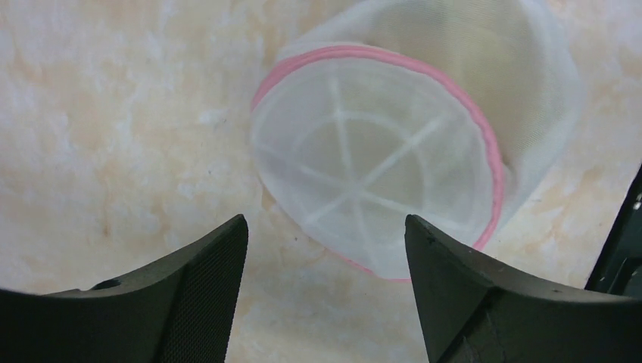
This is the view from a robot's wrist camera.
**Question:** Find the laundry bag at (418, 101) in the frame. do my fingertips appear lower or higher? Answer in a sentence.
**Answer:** In the frame, the fingertips appear lower than the laundry bag at (418, 101).

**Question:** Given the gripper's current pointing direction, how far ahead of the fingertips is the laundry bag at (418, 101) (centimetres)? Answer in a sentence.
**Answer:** The forward offset of the laundry bag at (418, 101) from the gripper's fingertips along the gripper's axis is 7.0 centimeters.

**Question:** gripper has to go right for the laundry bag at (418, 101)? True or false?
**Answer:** True.

